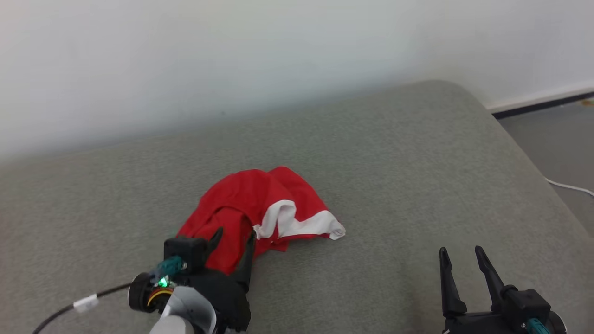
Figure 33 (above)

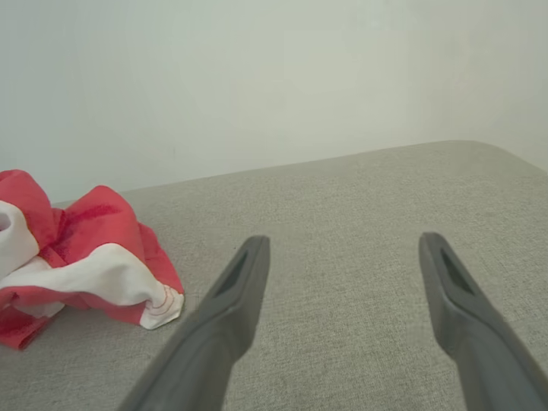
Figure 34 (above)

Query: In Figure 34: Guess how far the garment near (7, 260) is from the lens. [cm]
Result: Somewhere near 25.9 cm.
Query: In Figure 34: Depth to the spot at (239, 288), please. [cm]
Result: The spot at (239, 288) sits about 9.2 cm away.
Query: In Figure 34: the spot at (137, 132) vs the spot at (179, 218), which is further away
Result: The spot at (137, 132), by depth.
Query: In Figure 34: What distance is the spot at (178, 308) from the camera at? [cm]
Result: 26.6 cm or so.
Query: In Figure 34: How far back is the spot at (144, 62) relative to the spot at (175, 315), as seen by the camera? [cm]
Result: The spot at (144, 62) is 38.4 cm farther back.
